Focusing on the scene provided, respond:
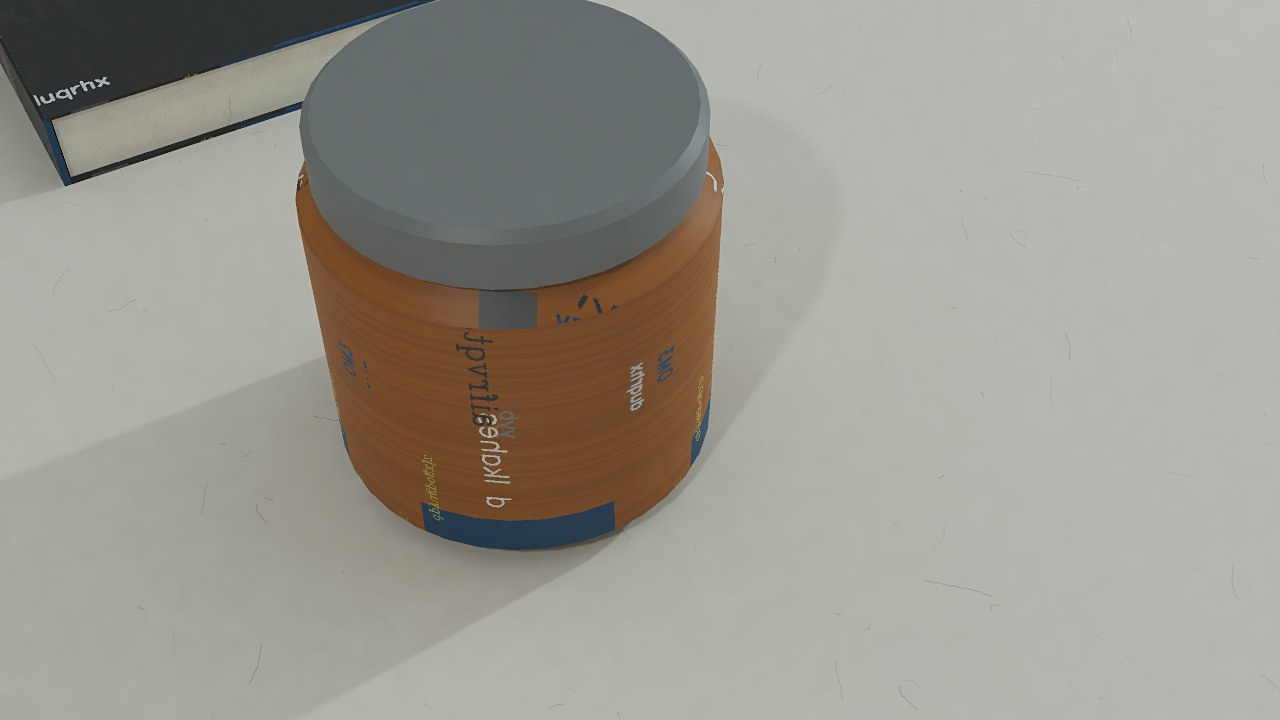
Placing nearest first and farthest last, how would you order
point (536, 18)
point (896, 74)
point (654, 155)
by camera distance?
point (654, 155) → point (536, 18) → point (896, 74)

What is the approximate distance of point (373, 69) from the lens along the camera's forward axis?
304 mm

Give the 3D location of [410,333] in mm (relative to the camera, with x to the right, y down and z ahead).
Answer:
(-44, -5, 287)

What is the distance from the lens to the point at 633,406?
30.9cm

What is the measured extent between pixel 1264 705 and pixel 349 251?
0.208 metres

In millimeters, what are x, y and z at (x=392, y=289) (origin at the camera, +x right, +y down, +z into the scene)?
(-47, -13, 285)

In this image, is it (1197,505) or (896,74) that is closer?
(1197,505)

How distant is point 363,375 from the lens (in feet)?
1.008

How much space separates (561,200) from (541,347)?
29 mm

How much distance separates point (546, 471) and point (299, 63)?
188 millimetres

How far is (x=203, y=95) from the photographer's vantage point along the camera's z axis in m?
0.431

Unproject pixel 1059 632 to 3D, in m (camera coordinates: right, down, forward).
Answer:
(0.090, 0.059, 0.325)

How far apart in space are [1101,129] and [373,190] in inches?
9.96

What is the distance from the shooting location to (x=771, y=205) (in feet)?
1.381

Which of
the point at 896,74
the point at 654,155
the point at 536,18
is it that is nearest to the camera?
the point at 654,155

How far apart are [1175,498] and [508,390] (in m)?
0.162

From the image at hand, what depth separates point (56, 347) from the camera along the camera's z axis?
1.250ft

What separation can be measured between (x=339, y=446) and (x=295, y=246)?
0.242 ft

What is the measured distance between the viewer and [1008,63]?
46.9cm

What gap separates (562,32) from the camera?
313mm

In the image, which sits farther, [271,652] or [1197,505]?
[1197,505]

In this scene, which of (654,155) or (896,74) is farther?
(896,74)

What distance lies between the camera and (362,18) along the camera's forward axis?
442 millimetres
